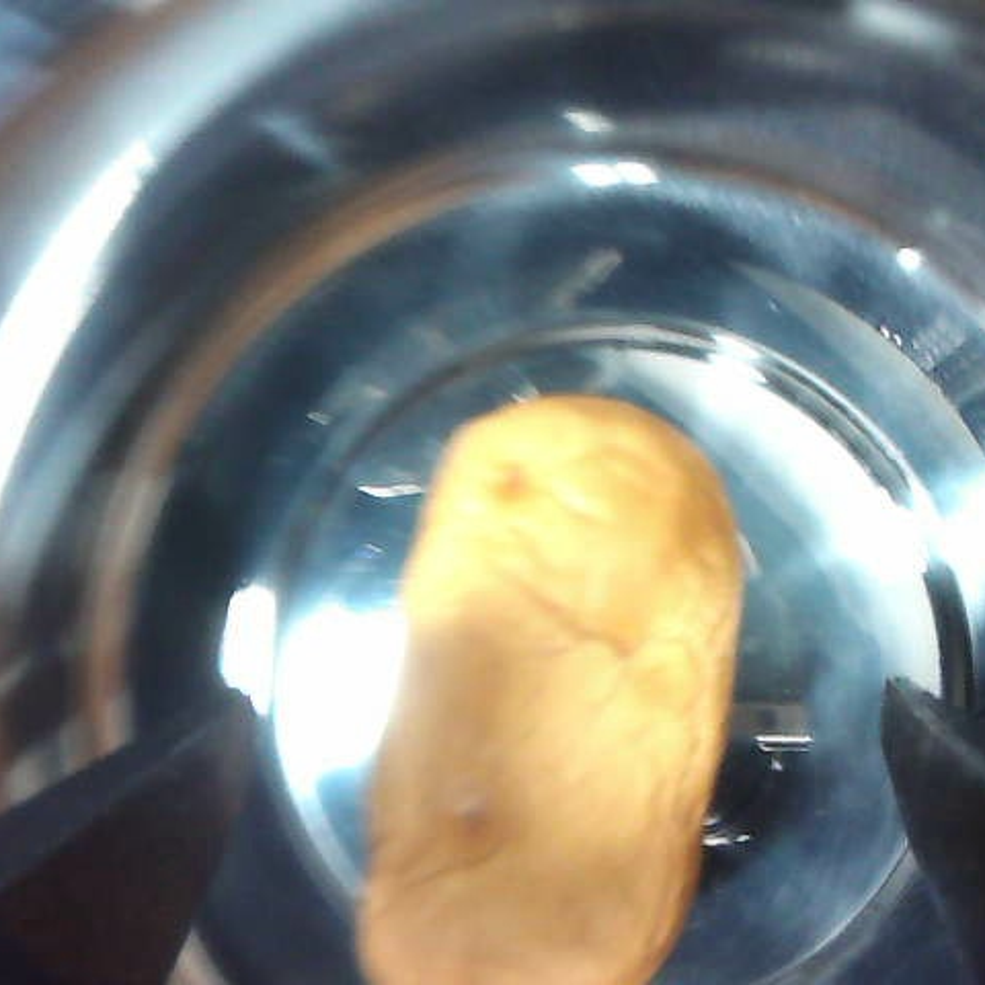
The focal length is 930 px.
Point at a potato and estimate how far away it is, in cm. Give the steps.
Location: (573, 594)
Edge pixels: (402, 677), (722, 727)
Span in pixels = √((722 − 402)² + (727 − 677)²) = 324 px
Actual span ≈ 4.4 cm
Distance from the camera = focal length × actual span ÷ span in pixels = 930 × 4.4 ÷ 324 = 12.6 cm
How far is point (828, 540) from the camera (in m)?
0.185
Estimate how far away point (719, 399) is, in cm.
18.7
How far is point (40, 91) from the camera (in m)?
0.116
